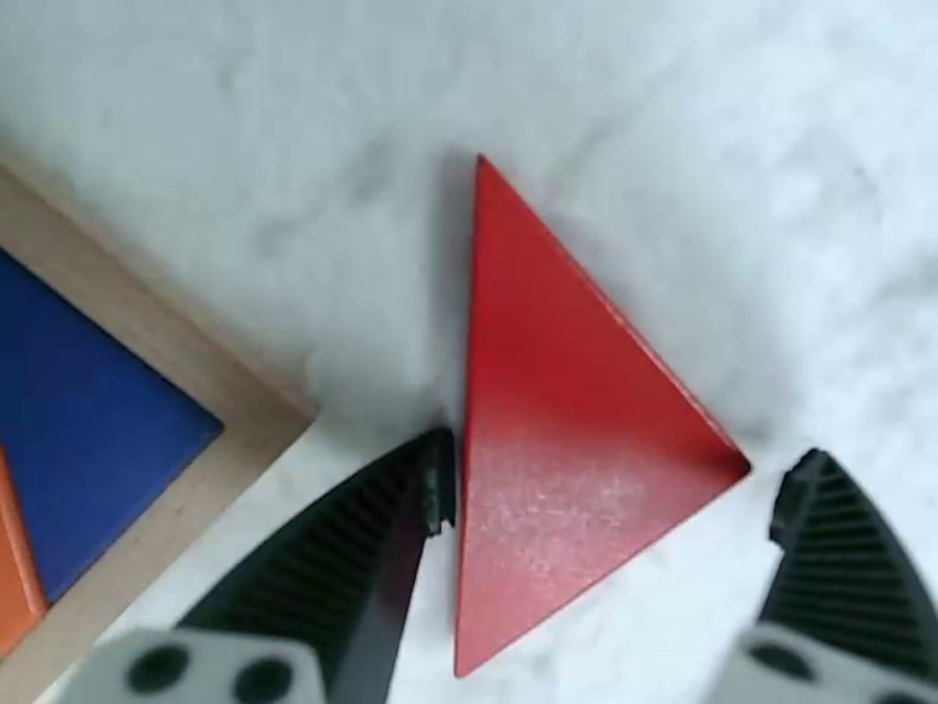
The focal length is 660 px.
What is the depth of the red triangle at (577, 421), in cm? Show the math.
Real span ≈ 4.3 cm
Edge pixels: (467, 416), (717, 428)
Apparent span = sqrt((717 - 467)^2 + (428 - 416)^2) = 250 px
Depth = focal length * real span / apparent span = 660 * 4.3 / 250 = 11.4 cm
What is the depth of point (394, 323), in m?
0.111
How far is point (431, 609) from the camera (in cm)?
13.3
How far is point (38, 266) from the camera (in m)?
0.095
